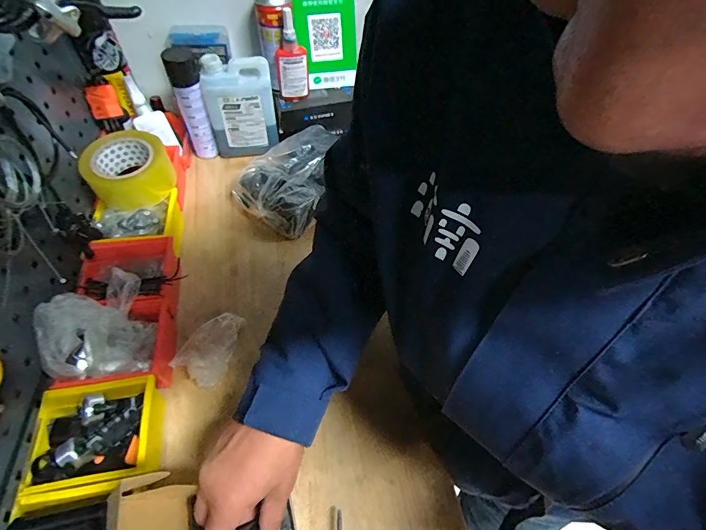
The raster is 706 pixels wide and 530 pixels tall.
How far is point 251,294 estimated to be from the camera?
60.3cm

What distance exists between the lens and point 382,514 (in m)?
0.443

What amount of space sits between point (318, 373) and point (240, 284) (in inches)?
11.67

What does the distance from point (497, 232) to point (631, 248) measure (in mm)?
64

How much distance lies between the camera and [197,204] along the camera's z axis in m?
0.706

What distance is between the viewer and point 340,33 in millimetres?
713

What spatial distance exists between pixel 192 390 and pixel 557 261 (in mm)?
473

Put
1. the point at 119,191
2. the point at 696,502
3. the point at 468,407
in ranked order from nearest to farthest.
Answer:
the point at 696,502 < the point at 468,407 < the point at 119,191

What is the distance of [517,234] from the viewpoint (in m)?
0.216

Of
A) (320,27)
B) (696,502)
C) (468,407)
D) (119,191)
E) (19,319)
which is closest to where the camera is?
(696,502)

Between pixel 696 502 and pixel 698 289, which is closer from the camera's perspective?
pixel 698 289

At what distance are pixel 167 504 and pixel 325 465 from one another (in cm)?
17.2

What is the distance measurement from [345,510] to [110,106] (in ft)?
2.354

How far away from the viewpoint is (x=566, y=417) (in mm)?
212

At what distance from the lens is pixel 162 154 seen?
591mm

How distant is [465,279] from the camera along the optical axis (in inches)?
9.37

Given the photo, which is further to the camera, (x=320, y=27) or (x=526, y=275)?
(x=320, y=27)

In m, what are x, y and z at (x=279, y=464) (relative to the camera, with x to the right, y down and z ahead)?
(-0.066, 0.179, 0.347)

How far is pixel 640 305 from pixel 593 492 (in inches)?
4.35

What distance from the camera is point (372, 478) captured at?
463mm

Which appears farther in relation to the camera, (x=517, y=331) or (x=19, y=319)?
(x=19, y=319)

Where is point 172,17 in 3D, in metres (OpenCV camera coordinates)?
(-0.314, -0.431, 0.674)

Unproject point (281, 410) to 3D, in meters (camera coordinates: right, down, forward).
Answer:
(-0.065, 0.133, 0.354)
